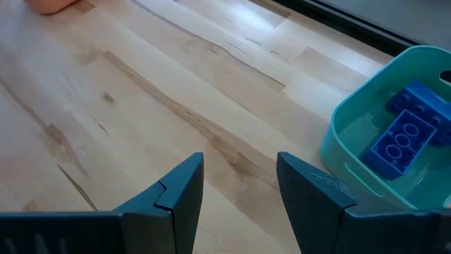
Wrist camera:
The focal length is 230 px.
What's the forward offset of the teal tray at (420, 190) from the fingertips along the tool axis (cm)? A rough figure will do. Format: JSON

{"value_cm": 8}

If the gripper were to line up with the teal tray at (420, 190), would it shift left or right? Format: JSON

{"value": "right"}

